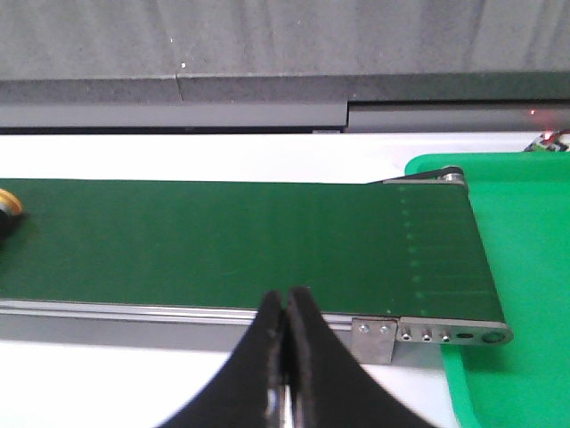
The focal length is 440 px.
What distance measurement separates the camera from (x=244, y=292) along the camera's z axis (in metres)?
0.353

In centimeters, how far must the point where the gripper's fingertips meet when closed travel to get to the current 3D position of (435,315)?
24.3

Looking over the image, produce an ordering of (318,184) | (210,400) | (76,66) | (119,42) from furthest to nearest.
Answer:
1. (119,42)
2. (76,66)
3. (318,184)
4. (210,400)

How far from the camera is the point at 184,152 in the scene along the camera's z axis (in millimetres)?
600

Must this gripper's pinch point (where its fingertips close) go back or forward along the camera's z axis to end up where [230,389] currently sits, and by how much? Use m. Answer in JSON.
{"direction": "back", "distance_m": 0.046}

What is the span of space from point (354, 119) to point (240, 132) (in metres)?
0.164

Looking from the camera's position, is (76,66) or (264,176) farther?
(76,66)

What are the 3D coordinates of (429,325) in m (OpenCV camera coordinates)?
(0.108, 0.089, 0.322)

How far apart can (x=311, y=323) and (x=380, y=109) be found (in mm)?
547

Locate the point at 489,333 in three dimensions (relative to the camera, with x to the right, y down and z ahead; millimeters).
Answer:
(151, 94, 322)

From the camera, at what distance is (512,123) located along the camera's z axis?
594 mm

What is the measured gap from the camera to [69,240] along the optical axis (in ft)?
1.331

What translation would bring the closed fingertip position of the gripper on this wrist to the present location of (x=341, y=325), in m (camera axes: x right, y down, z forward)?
(0.043, 0.063, 0.225)

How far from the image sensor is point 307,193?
42.9 cm

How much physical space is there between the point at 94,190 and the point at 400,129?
15.94 inches

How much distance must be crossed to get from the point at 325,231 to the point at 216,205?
0.110 m

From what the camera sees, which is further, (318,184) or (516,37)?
(516,37)

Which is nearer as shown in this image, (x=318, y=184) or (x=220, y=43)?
(x=318, y=184)

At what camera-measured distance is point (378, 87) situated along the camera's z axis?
55.4 cm

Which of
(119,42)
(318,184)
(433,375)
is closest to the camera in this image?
(433,375)

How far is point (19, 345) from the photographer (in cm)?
40.8

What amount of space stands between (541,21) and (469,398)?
1.808 ft

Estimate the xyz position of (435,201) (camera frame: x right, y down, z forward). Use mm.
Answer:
(143, -2, 412)

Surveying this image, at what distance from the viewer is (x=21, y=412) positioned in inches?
14.31

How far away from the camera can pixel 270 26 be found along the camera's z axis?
670mm

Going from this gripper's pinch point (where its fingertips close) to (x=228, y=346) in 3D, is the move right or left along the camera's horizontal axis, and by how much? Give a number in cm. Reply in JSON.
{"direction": "left", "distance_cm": 5.2}

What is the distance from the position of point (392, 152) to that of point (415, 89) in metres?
0.083
